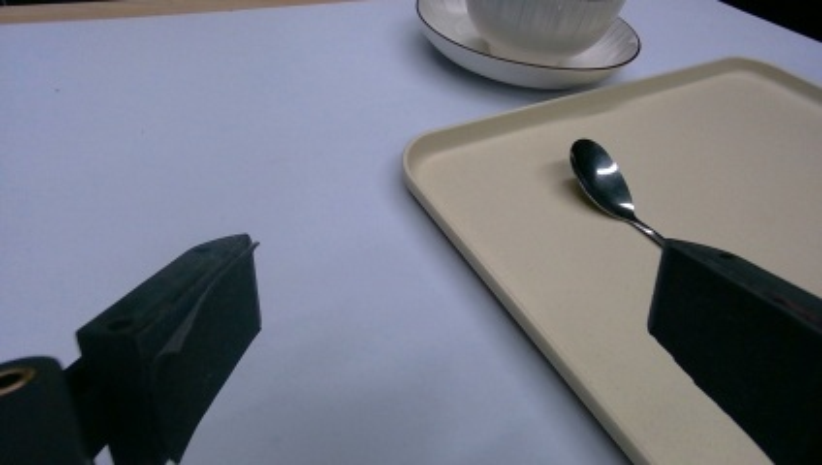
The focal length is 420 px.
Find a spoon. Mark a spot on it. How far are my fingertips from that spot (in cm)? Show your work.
Where the fingertips would meet: at (447, 260), depth ≈ 11.4 cm
Spoon: at (600, 179), depth ≈ 23.3 cm
Ahead = object depth − fingertip depth = 23.3 − 11.4 = 11.9 cm
Right of the fingertips ≈ 9.5 cm
Down from the fingertips ≈ -3.7 cm
Distance = √(ahead² + right² + down²) = √(11.9² + 9.5² + (-3.7)²) = 15.7 cm
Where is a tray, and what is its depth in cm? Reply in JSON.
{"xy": [505, 223], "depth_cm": 21.8}
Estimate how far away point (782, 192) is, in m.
0.265
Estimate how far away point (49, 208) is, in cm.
19.4
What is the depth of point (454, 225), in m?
0.198
